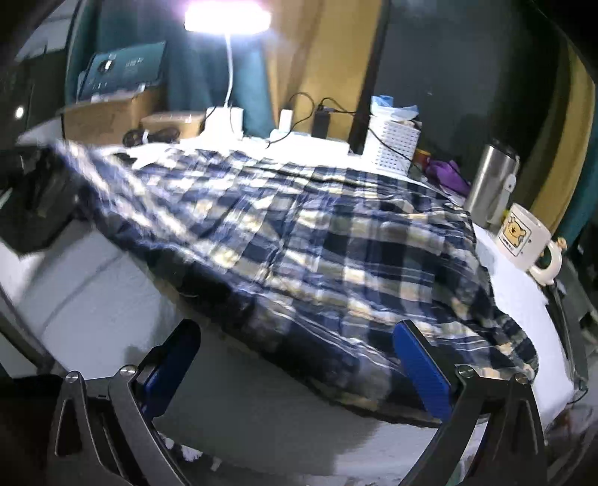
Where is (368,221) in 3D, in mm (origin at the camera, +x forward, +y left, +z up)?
(178, -58, 28)

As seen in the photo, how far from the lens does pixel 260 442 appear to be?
0.092 metres

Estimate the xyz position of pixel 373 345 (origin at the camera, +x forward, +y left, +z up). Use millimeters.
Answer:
(120, -44, -51)

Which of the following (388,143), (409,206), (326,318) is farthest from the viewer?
(388,143)

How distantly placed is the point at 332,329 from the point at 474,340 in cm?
11.2

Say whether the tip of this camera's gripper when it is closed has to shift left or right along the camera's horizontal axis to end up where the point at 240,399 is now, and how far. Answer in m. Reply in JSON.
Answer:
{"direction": "left", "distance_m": 0.033}

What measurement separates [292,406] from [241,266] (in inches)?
3.64

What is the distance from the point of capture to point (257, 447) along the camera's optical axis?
0.089 m

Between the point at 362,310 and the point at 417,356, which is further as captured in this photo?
the point at 362,310

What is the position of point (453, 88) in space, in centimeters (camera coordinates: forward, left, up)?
(38.0, -41.8, 44.7)

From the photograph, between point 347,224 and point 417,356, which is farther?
point 347,224

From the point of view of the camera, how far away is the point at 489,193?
11.61 inches

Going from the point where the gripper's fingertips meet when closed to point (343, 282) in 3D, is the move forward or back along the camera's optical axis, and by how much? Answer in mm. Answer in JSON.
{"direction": "forward", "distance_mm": 30}

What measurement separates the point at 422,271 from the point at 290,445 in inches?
6.05

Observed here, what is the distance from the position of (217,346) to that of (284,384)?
0.047 meters

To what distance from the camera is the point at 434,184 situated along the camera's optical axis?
1.450ft

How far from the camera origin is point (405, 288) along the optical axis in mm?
166

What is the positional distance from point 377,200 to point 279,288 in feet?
0.621

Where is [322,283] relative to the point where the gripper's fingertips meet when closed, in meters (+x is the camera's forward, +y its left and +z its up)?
(0.020, -0.016, 0.019)

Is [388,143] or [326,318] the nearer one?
[326,318]

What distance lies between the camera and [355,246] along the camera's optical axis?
181mm

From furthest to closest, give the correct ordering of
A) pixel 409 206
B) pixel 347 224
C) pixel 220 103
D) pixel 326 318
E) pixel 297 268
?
1. pixel 220 103
2. pixel 409 206
3. pixel 347 224
4. pixel 297 268
5. pixel 326 318

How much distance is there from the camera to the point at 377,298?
0.153 meters

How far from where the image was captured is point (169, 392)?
0.068 meters

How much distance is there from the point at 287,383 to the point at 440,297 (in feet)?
0.433

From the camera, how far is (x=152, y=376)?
0.061 meters

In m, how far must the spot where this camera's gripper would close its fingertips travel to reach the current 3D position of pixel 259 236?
0.071
